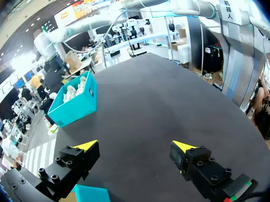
Measure the shoebox at (75,106) to the point at (165,95), straight line. approx. 18.9 inches
Depth reading at the shoebox at (75,106)? approx. 18.8 inches
Q: distance between the point at (164,34) and the point at (204,96)? approx. 91.8 inches
delta depth the point at (196,35) vs the point at (137,155)? approx. 42.2 inches
ok so the point at (164,34) and the point at (204,96), which one is further away from the camera in this shot the point at (164,34)
Check whether the distance from the camera to the point at (165,95) is below 10 inches. (Y/N) N
Please determine whether the point at (77,64) is closer to the camera than the point at (128,124). (Y/N) N
